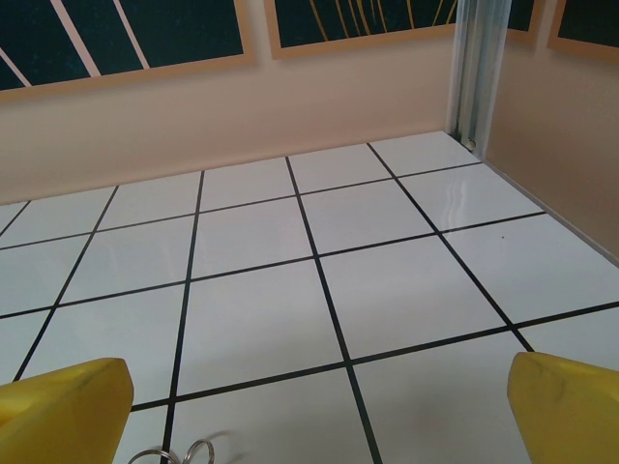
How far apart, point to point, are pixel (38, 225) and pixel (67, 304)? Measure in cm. about 15.3 centimeters
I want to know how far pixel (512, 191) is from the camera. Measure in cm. about 34.3 centimeters
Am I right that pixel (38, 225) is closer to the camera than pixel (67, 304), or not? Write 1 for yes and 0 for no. 0
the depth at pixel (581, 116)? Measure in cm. about 34.0 centimeters
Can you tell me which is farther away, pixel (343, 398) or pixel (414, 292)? pixel (414, 292)
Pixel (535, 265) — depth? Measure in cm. about 26.5 centimeters
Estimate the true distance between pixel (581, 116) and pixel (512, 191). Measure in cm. about 9.1 centimeters
